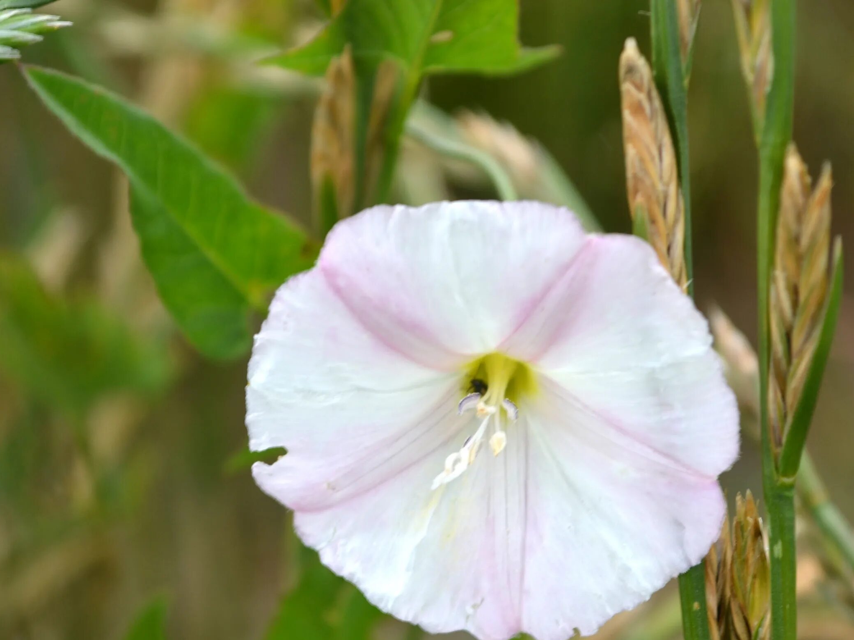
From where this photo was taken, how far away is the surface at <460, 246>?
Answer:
0.068 meters
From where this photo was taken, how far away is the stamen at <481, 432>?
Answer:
0.078 meters
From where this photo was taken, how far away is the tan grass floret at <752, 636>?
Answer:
0.069 meters
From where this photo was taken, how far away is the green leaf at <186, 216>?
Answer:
0.084 meters
